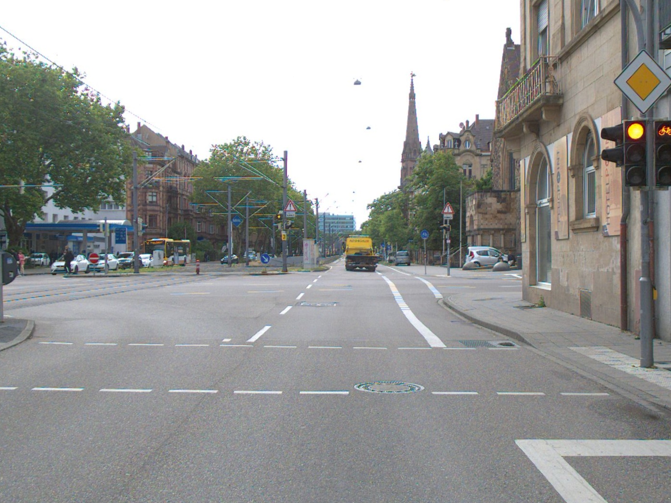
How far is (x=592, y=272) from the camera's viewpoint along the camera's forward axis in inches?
610

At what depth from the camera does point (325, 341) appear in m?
13.0

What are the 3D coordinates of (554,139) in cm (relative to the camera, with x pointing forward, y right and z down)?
(1831, 524, -256)

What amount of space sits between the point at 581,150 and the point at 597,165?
1.61m

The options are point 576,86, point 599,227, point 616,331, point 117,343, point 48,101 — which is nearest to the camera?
point 117,343

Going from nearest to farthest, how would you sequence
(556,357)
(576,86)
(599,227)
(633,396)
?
(633,396), (556,357), (599,227), (576,86)

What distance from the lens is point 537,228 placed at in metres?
20.9

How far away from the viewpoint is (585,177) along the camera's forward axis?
16.5 meters

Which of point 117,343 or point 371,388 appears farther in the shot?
point 117,343

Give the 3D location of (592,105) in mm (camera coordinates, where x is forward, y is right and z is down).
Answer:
(15257, 5159, -2792)

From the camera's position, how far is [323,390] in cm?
828

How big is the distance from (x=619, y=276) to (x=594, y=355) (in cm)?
346

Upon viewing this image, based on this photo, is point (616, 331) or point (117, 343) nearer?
point (117, 343)

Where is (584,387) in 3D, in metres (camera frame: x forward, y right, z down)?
(8.45, 2.75, 1.43)

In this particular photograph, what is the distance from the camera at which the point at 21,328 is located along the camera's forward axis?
13656 millimetres

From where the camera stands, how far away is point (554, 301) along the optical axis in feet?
60.7

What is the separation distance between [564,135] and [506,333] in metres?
5.29

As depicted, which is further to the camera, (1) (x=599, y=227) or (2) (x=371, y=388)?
(1) (x=599, y=227)

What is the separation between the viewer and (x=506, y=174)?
78.0 metres

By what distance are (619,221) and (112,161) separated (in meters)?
69.4

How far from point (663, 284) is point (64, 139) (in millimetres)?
73024

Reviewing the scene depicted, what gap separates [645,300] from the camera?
41.5 ft

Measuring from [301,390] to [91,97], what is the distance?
72035 mm
